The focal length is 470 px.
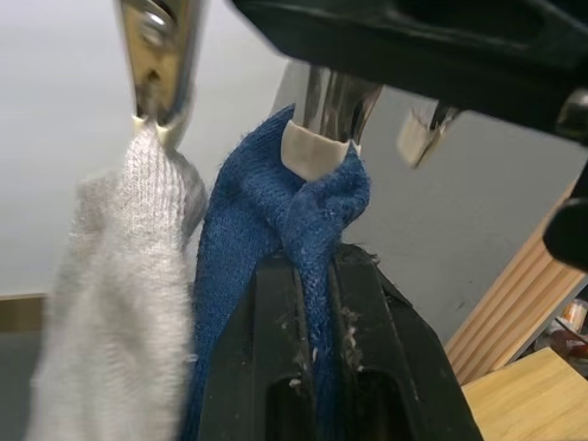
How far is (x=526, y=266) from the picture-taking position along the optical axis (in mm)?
359

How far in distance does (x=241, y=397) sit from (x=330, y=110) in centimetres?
6.3

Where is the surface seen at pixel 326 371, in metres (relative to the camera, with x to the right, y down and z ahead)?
(0.005, 0.024, 0.073)

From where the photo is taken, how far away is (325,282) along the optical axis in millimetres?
83

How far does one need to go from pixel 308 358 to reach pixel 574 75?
0.180 feet

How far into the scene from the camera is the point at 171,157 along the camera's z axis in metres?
0.108

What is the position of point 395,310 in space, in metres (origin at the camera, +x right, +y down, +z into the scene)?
(0.017, 0.015, 0.077)

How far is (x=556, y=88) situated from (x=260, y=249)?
0.061 meters

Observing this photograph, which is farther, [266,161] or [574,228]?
[266,161]

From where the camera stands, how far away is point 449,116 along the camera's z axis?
0.384 ft

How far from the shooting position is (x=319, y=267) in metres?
0.085

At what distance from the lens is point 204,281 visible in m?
0.102

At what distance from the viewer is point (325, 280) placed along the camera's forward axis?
83 mm

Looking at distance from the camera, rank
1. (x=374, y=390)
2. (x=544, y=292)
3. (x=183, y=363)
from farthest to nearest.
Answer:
(x=544, y=292)
(x=183, y=363)
(x=374, y=390)

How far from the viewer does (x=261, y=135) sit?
11.5 cm

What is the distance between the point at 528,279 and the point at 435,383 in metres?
0.338

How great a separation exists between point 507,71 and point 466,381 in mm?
383

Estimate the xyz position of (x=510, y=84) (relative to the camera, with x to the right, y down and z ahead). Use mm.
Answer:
(33, -21, 72)

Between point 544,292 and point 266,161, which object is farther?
point 544,292

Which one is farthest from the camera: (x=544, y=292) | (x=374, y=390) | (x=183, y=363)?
(x=544, y=292)

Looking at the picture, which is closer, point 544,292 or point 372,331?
point 372,331

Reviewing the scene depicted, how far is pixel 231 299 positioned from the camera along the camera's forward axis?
0.317 feet
